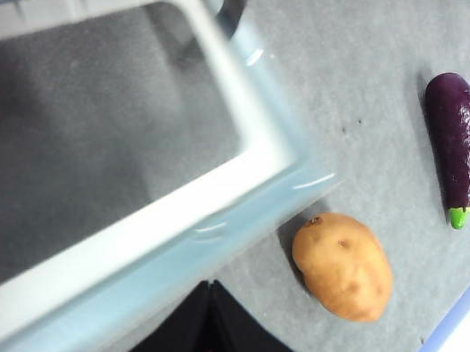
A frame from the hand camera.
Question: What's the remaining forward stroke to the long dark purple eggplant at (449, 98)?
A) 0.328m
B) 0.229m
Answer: A

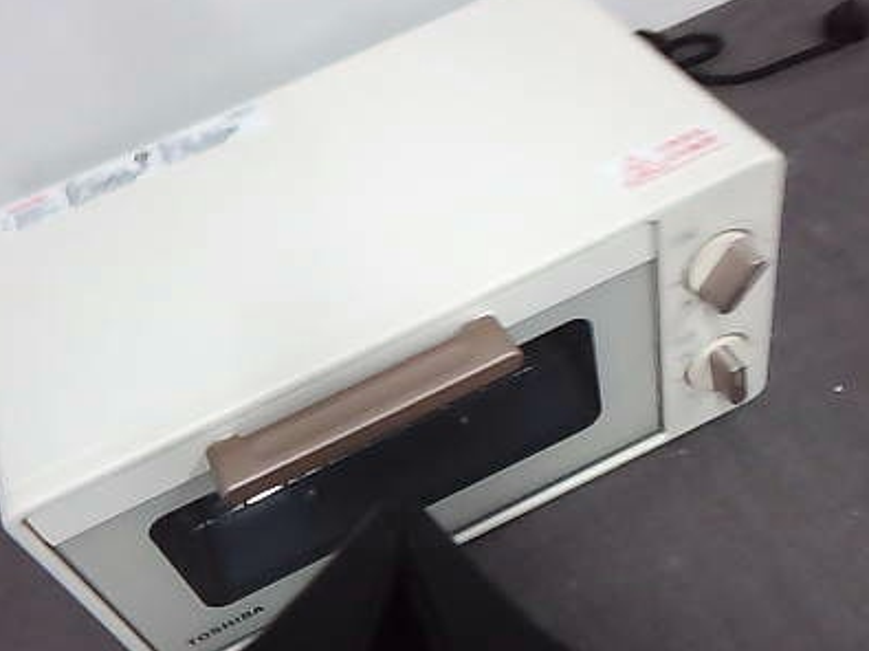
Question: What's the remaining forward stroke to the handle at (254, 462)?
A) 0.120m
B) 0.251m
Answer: B

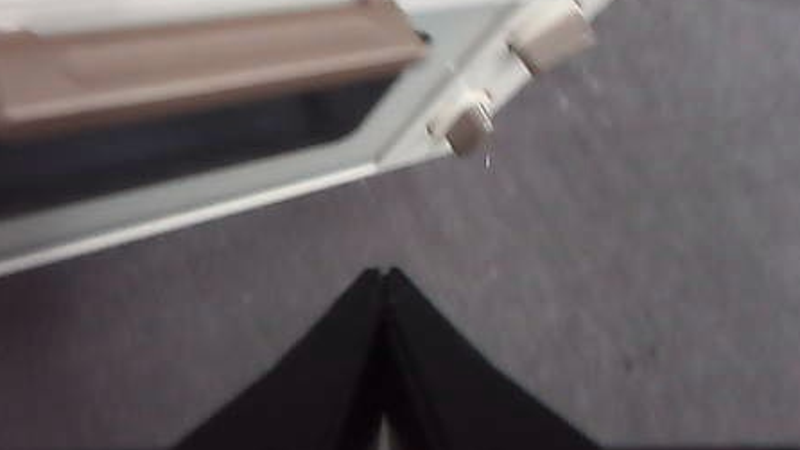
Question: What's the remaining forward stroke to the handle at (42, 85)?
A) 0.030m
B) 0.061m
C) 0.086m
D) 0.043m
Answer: C

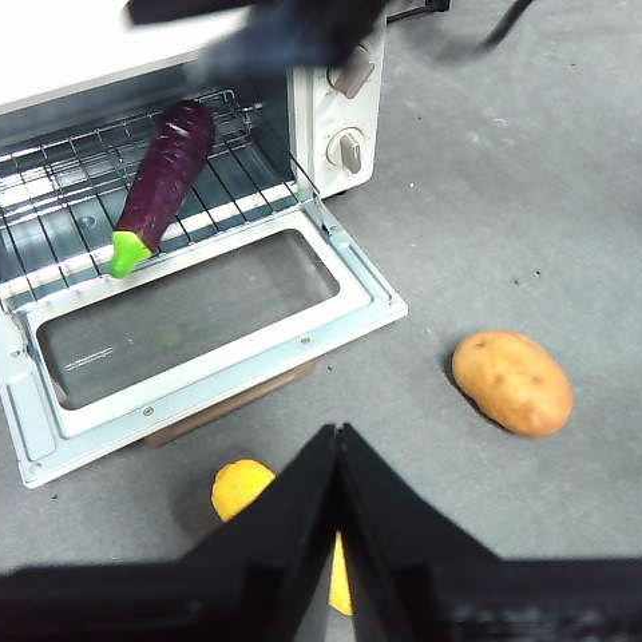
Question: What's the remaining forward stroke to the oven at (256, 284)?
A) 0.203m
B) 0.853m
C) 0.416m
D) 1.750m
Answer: C

